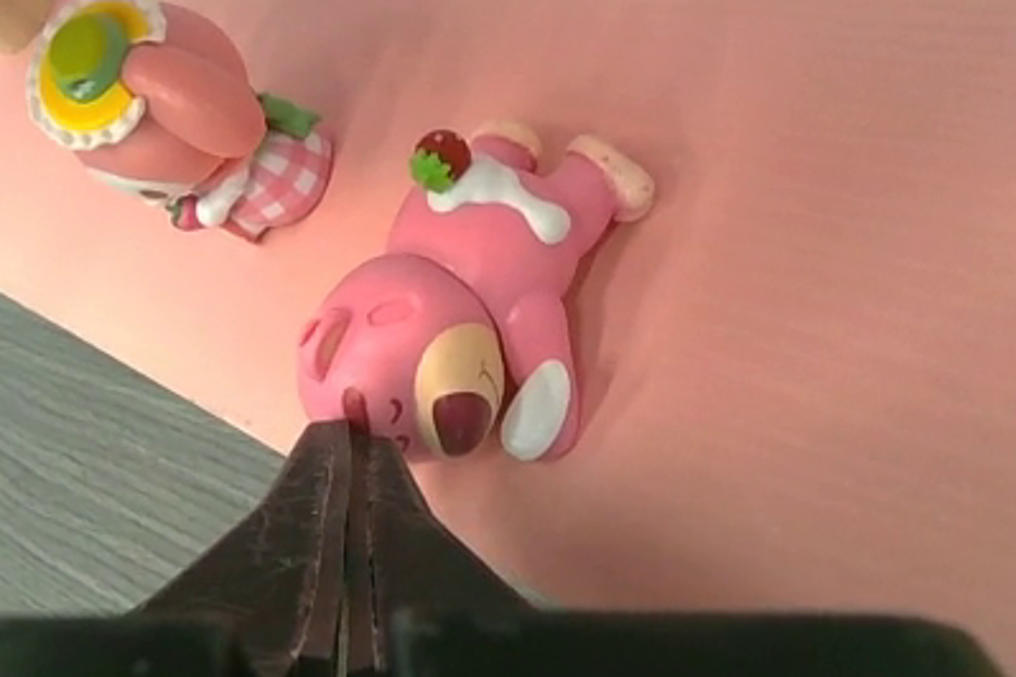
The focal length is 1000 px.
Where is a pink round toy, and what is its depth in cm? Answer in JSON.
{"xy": [138, 82], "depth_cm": 18.2}
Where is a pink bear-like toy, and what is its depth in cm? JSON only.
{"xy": [444, 324], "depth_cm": 14.4}
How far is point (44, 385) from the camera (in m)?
0.311
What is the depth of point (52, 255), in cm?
27.9
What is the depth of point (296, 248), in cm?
21.6
